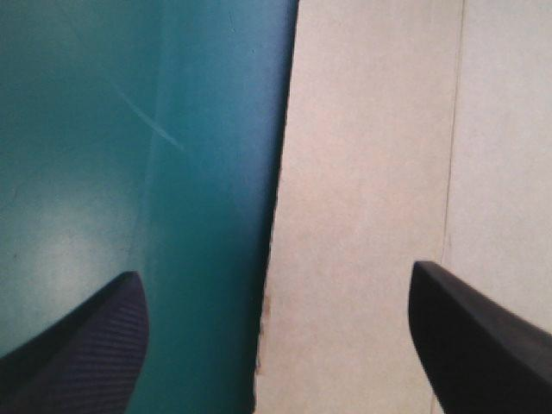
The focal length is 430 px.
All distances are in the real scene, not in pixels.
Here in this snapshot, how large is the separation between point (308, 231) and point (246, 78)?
9.3 cm

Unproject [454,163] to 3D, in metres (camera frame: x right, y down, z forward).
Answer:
(0.103, -0.013, 0.244)

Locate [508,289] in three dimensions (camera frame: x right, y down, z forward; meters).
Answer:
(0.131, 0.058, 0.240)

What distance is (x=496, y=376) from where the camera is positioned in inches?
3.05

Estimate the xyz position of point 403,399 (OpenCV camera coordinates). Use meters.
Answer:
(0.070, 0.116, 0.232)

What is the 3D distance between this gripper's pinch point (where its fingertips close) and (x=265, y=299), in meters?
0.12

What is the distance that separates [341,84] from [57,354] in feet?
0.67

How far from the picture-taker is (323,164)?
9.46 inches

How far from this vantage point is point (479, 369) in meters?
0.08

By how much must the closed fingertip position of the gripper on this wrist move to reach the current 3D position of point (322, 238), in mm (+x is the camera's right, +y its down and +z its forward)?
(26, -2, 117)

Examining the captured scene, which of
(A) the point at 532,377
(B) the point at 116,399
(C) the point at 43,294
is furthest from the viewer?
(C) the point at 43,294

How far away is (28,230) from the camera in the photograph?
22.9cm

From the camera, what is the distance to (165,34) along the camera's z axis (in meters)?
0.24

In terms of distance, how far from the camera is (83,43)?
24.0 cm

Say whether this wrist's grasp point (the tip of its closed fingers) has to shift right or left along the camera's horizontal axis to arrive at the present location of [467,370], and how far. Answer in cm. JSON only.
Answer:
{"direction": "right", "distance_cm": 3.9}

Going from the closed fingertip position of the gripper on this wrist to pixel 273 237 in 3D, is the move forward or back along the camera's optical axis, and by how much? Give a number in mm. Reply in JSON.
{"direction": "forward", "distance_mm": 115}

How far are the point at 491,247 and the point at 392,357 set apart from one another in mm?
82

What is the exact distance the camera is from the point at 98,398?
9.1 centimetres

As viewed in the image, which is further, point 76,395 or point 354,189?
point 354,189

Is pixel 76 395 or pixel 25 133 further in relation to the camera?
pixel 25 133

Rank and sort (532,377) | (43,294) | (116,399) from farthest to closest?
(43,294) > (116,399) > (532,377)

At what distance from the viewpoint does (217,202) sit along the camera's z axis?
0.24m

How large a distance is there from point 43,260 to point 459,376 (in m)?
0.21

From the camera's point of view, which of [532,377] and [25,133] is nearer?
[532,377]

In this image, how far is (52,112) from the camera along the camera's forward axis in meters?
0.24

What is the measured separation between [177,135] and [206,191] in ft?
0.12

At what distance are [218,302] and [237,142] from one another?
0.09 meters
